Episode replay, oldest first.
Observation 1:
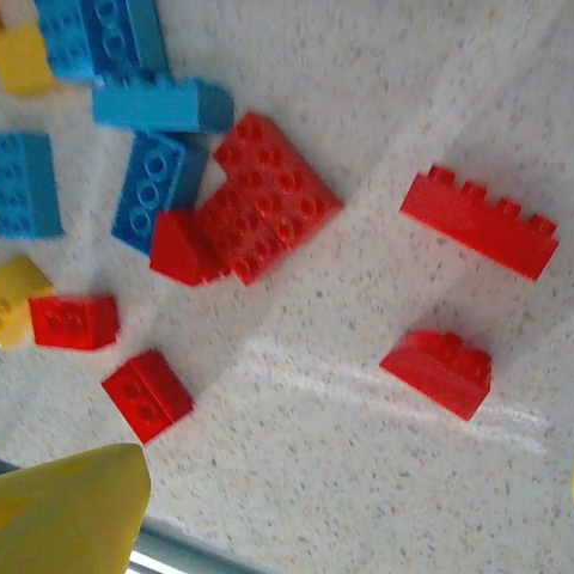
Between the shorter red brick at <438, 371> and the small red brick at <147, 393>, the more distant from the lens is the small red brick.
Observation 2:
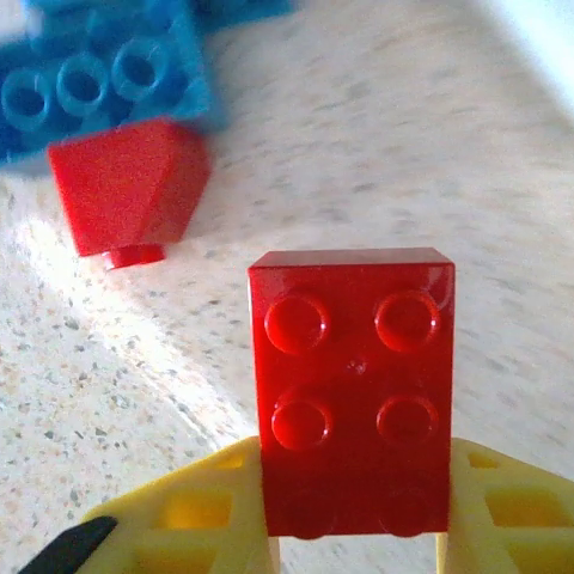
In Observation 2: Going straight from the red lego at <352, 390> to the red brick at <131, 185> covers three inches.
